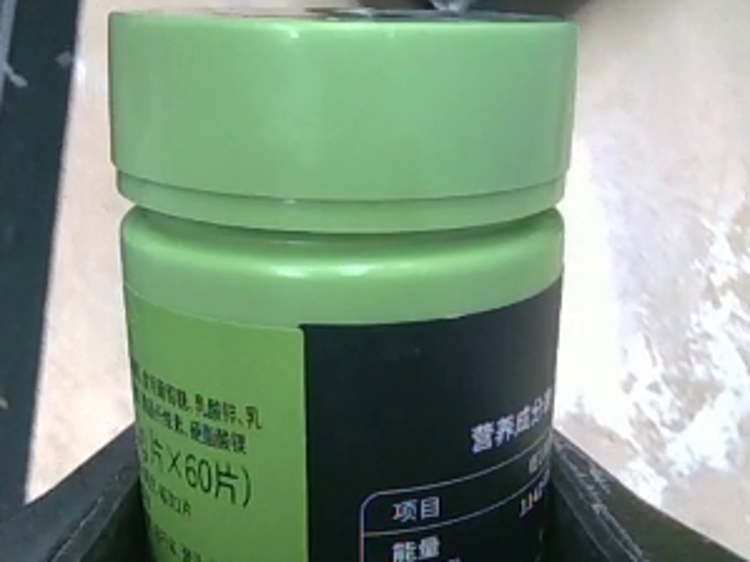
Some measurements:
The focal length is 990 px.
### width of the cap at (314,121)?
0.7 in.

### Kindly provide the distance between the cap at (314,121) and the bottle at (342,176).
0.2 in.

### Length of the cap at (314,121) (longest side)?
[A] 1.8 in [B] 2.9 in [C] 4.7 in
A

